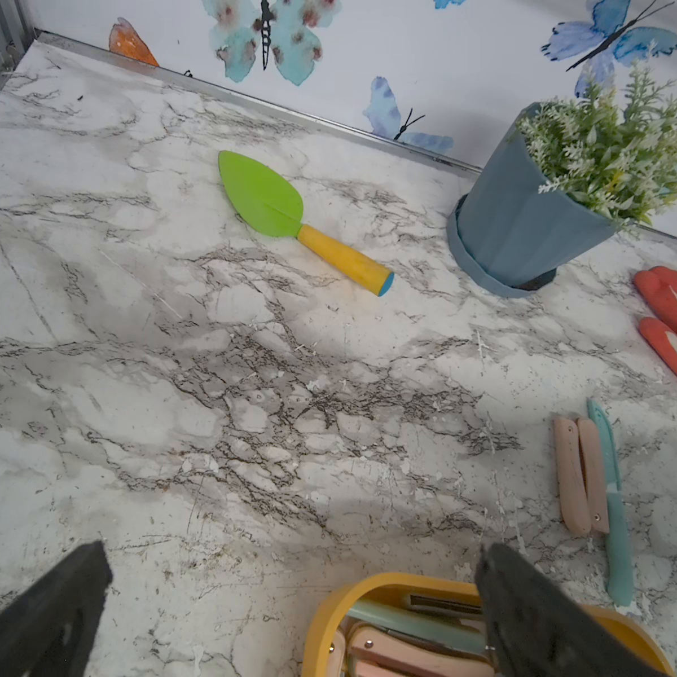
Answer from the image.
Q: fingertip offset to the teal handle at pixel [462, 640] in gripper frame? Measure in meters. No need to be exact.
Answer: right by 0.11 / down by 0.18 / forward by 0.07
